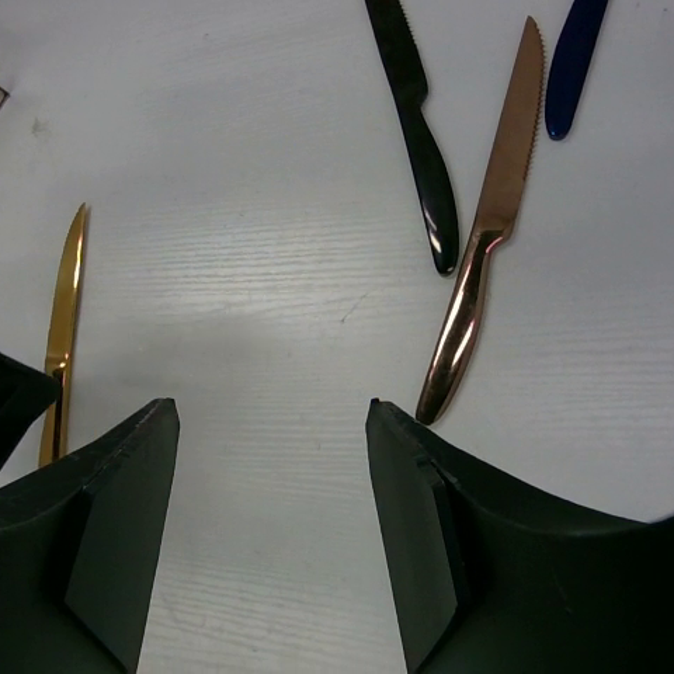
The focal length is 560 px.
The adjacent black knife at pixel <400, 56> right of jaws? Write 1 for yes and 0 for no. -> 1
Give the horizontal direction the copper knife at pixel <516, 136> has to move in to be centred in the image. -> left
